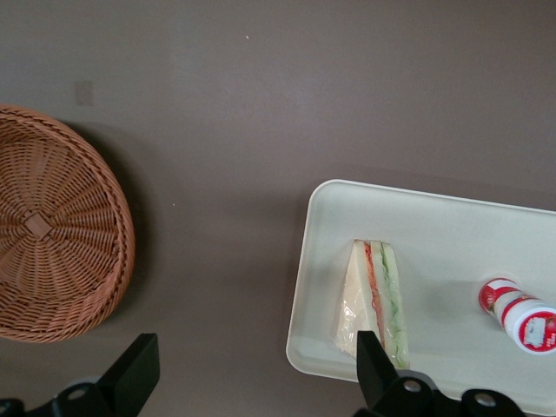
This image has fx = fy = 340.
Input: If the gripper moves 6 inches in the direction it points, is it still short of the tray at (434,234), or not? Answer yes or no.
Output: yes
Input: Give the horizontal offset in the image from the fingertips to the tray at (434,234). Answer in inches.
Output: right by 8.0 inches
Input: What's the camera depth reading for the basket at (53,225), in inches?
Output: ~17.3 inches
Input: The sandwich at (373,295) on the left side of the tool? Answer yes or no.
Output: no
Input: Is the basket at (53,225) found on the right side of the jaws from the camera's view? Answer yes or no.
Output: no
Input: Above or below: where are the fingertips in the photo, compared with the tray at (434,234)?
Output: below
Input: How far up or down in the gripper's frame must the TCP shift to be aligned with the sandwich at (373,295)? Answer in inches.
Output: down by 2.8 inches
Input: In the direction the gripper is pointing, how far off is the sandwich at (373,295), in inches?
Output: ~7.8 inches
